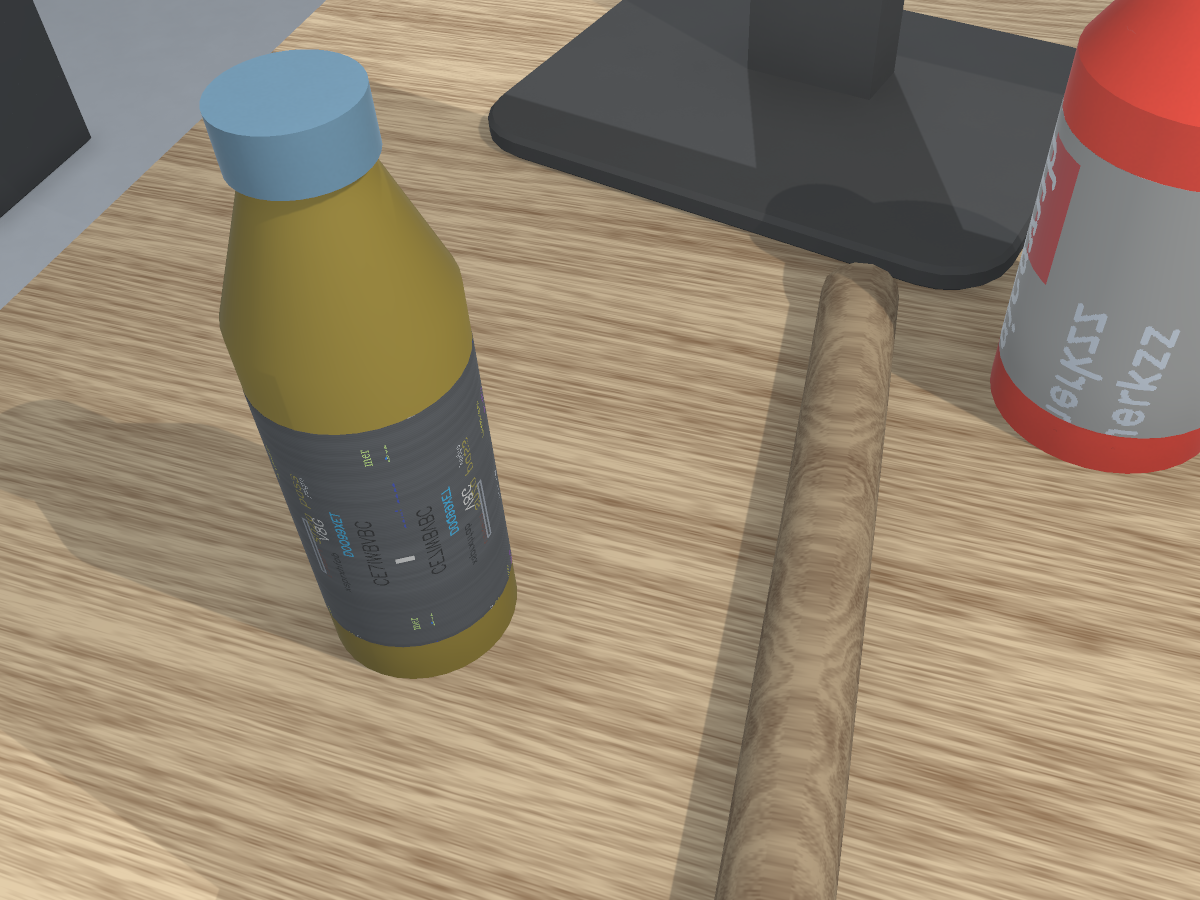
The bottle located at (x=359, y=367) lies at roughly 22 centimetres from the camera.
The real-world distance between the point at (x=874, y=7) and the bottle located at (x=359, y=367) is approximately 30 centimetres.
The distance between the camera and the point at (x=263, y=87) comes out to 21 centimetres.
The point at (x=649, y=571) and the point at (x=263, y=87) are 17 centimetres apart.
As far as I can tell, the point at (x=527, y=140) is 46 centimetres from the camera.
